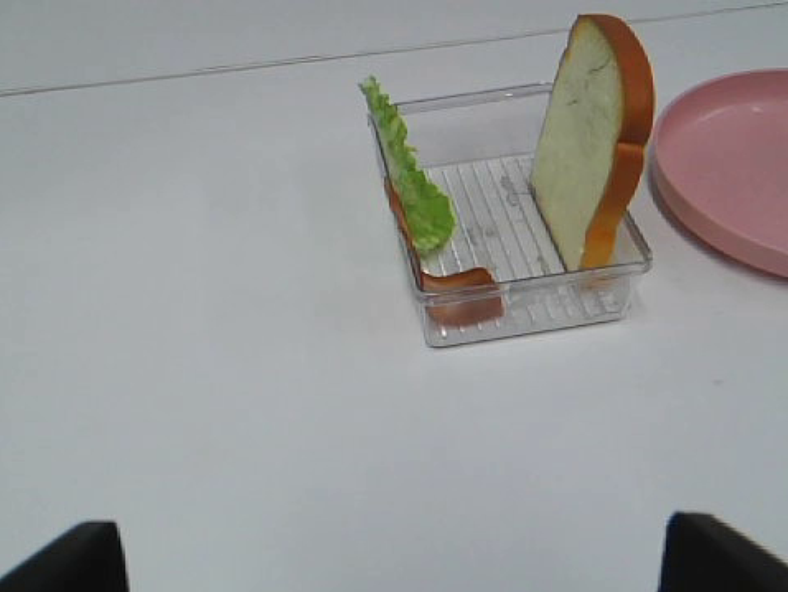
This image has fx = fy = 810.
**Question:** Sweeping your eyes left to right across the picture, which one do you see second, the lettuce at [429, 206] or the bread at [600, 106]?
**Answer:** the bread

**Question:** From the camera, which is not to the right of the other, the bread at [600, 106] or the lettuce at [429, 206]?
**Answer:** the lettuce

